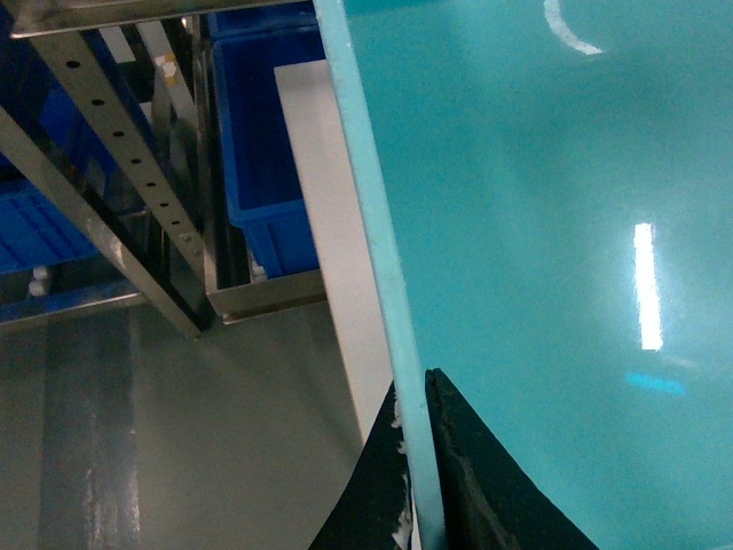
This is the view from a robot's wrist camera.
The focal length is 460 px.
Along the viewing direction, how far away is the point at x=604, y=293? A rough figure will do.
Answer:
Maybe 172mm.
Along the viewing direction, how far away is the point at x=367, y=468? A rough figure will do.
Answer:
Maybe 69mm.
Along the viewing direction, how far away is the point at x=676, y=193? A rough figure will do.
Answer:
Maybe 179mm.
Along the viewing direction, how far away is the point at x=236, y=162? A rough figure will do.
Answer:
Maybe 757mm.
Along the viewing direction, how far away is the point at x=77, y=186? A rough figure will do.
Answer:
Maybe 589mm.
Along the viewing direction, how far away is the point at x=621, y=401? A rough figure will do.
Answer:
Maybe 167mm.
